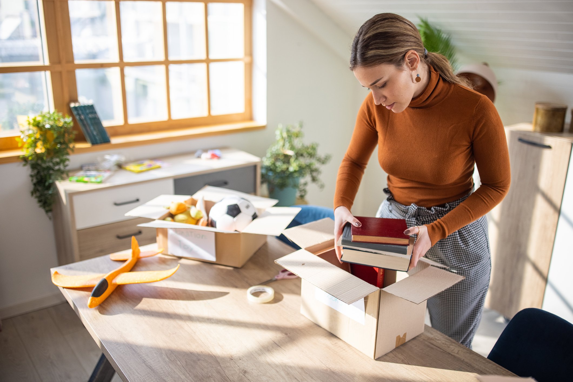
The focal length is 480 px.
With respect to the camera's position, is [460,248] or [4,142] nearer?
[460,248]

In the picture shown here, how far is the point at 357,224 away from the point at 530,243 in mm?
1697

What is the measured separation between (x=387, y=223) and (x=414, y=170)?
28cm

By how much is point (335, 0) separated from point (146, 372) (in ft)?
9.16

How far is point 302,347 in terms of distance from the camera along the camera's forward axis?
52.4 inches

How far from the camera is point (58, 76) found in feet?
9.34

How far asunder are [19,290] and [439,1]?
2.91m

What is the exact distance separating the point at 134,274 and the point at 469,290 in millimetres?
1147

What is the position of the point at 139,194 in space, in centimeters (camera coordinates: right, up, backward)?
(-84, -2, -275)

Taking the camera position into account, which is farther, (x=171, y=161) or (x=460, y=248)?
(x=171, y=161)

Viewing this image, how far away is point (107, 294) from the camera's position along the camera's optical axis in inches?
61.1

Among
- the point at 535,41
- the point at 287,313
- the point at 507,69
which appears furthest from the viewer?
the point at 507,69

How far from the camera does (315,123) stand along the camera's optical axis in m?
3.95

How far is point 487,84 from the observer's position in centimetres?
265

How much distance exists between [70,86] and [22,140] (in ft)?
1.51

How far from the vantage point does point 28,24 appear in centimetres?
273

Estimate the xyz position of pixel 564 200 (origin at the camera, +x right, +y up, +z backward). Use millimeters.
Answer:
(1435, -51, -2492)

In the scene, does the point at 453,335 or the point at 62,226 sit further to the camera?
the point at 62,226

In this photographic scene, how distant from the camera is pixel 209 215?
1.79 meters

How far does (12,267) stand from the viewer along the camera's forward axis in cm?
281

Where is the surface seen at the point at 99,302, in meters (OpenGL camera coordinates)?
(-0.58, -0.35, -1.51)

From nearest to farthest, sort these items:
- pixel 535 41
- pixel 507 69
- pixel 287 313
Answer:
pixel 287 313 < pixel 535 41 < pixel 507 69

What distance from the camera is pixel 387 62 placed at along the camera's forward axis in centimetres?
134
